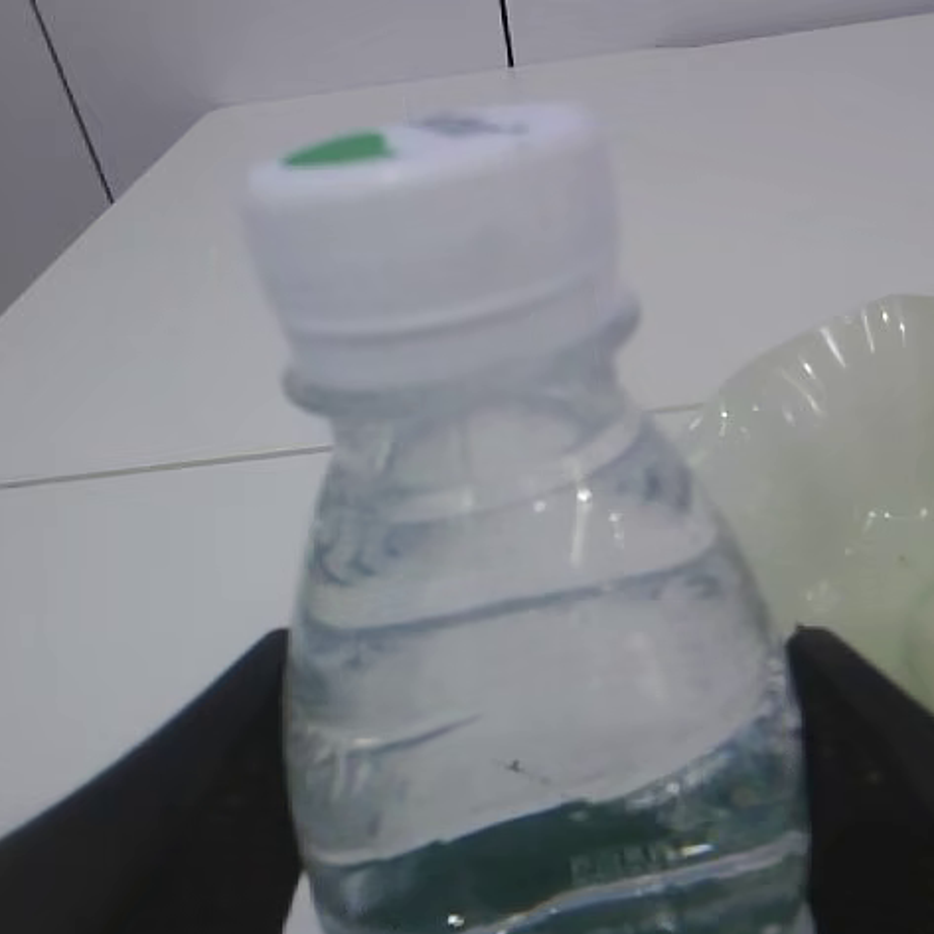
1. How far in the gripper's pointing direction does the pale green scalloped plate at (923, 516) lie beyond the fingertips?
About 0.165m
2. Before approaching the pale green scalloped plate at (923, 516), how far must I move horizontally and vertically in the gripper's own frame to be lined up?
Right 0.114m; down 0.053m
